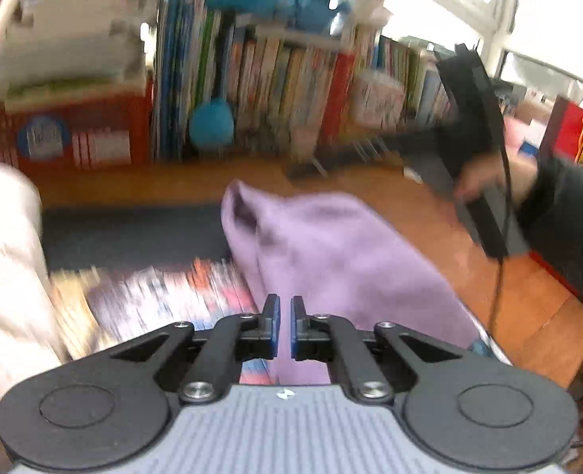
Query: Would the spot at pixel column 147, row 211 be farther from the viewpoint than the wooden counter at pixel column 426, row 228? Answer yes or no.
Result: no
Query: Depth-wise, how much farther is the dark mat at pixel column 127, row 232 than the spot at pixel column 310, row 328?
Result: 0.171 meters
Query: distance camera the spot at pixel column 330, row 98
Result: 0.552 meters
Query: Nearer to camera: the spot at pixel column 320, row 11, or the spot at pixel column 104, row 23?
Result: the spot at pixel column 104, row 23
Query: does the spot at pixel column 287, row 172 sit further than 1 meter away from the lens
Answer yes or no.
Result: no
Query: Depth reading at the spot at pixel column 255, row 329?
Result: 0.107 meters
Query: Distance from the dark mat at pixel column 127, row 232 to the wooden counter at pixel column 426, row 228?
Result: 0.403 meters
